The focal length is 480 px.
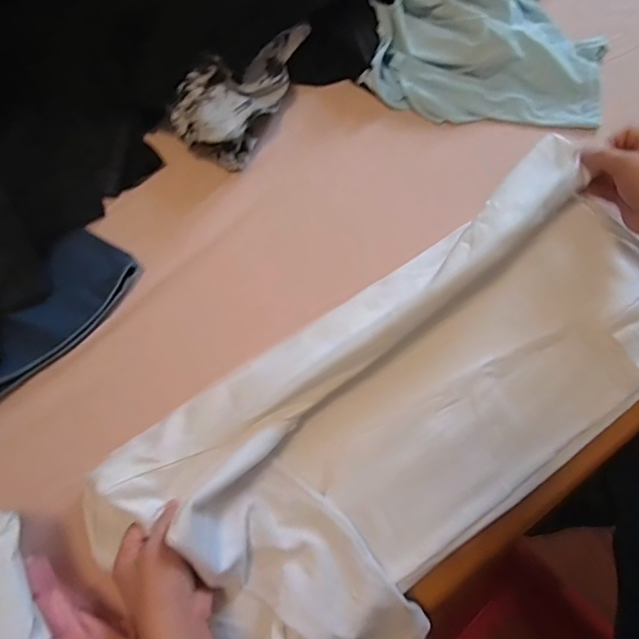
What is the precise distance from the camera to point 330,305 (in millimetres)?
638

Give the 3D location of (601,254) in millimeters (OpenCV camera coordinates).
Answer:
(334, -76, 542)

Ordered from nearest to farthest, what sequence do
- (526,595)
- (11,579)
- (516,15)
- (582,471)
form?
(11,579) < (582,471) < (516,15) < (526,595)

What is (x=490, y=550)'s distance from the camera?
0.525 m

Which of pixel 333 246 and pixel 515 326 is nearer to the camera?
pixel 515 326

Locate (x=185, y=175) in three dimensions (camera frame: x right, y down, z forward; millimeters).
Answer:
(-161, -176, 605)

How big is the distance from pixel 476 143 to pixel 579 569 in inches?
32.29

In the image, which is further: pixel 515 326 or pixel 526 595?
pixel 526 595

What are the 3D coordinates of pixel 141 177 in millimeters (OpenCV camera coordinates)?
(-214, -173, 605)

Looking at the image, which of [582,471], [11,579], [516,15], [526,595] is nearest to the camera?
[11,579]

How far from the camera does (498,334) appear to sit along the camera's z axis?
0.532 meters

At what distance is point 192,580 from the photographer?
443 mm

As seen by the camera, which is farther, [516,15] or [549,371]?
[516,15]

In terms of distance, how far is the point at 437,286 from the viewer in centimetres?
49.3

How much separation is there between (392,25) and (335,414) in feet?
1.594

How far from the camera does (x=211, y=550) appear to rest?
1.483 ft

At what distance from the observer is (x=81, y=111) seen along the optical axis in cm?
56.2

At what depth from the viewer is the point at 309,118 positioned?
0.614 m

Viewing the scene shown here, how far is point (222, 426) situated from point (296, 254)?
24.0 centimetres

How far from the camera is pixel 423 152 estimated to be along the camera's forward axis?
615mm

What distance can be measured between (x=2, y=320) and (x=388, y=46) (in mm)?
560

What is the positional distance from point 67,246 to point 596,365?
62.1 centimetres

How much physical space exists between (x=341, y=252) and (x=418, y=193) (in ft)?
0.417
